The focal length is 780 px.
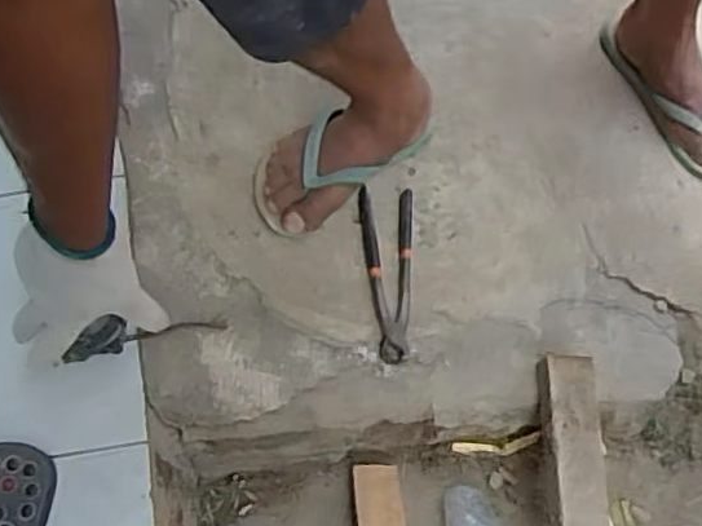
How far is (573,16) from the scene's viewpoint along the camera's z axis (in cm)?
122.9

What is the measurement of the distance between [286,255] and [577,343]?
0.38 meters

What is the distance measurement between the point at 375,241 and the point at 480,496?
33.6 cm

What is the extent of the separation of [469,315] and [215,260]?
1.025 feet

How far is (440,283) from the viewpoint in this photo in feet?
3.15

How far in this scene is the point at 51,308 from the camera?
70.5cm

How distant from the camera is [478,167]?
106.7cm

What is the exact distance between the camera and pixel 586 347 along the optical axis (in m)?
0.97

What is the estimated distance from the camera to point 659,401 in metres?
0.99

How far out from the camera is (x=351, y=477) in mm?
932

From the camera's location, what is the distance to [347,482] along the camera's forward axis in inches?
36.90

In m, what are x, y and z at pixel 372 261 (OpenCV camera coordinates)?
(0.025, 0.003, 0.932)

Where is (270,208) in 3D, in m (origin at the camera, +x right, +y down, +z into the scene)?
(-0.093, -0.057, 0.918)

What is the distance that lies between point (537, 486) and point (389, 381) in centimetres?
25.4

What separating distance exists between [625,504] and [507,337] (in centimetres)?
26.2

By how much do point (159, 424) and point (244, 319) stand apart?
0.482 feet

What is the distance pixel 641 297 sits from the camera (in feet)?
3.42

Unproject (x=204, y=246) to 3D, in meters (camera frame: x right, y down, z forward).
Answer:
(-0.164, -0.014, 0.883)
